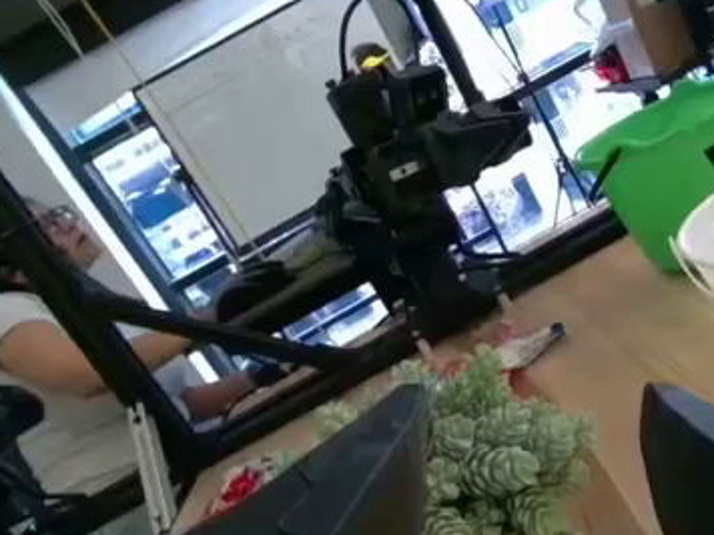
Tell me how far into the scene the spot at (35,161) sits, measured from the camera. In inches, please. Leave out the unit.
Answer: 145.1
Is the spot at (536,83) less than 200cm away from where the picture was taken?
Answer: Nope
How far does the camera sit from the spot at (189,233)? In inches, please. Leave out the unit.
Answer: 147.3
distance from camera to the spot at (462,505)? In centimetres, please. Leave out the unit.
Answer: 25.1
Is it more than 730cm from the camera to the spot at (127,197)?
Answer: Nope
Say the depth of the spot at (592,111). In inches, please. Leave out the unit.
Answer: 134.4
